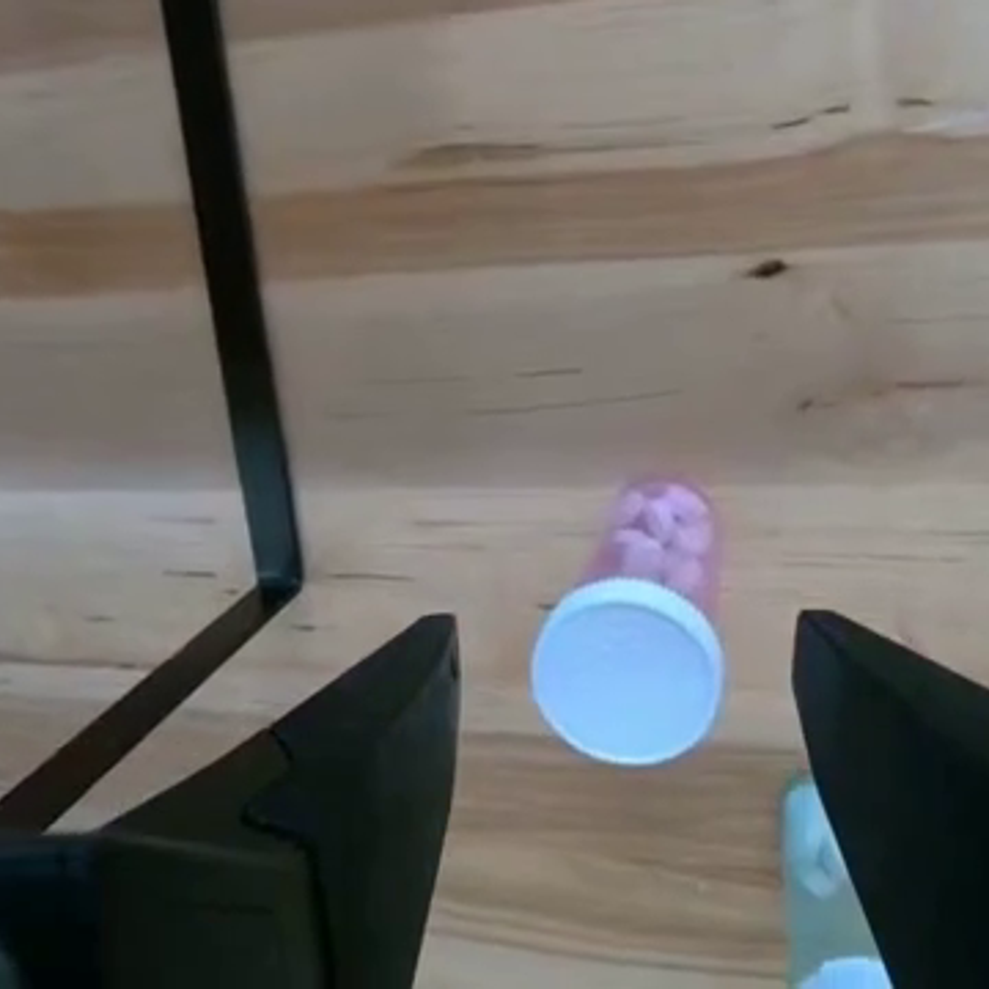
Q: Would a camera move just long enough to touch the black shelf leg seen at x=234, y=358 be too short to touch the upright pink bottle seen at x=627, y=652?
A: no
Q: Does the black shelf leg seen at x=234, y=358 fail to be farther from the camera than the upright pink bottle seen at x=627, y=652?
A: no
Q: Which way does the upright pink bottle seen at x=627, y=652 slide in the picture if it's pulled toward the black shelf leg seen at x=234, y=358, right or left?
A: left
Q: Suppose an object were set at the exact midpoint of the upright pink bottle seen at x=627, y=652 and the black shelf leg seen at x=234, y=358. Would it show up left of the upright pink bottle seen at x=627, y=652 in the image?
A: yes
